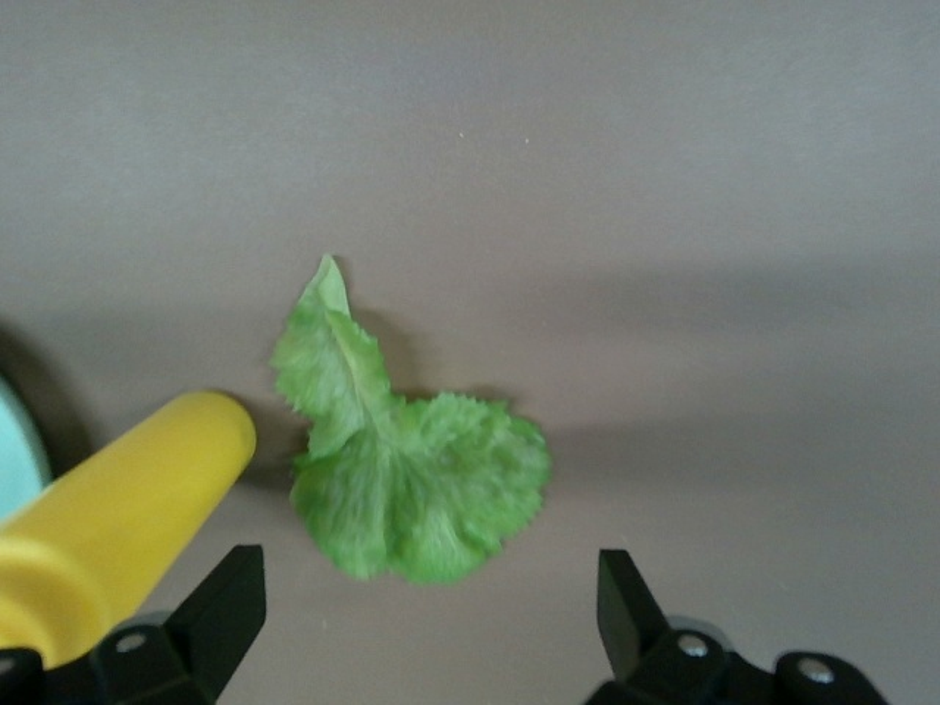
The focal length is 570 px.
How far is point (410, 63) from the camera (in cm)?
23.7
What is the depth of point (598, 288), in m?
0.26
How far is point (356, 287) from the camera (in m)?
0.26
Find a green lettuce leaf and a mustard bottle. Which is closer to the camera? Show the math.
Green lettuce leaf: pixel (411, 478), depth ≈ 27.3 cm
Mustard bottle: pixel (118, 514), depth ≈ 17.2 cm
Comparison: 17.2 < 27.3
Closer: mustard bottle
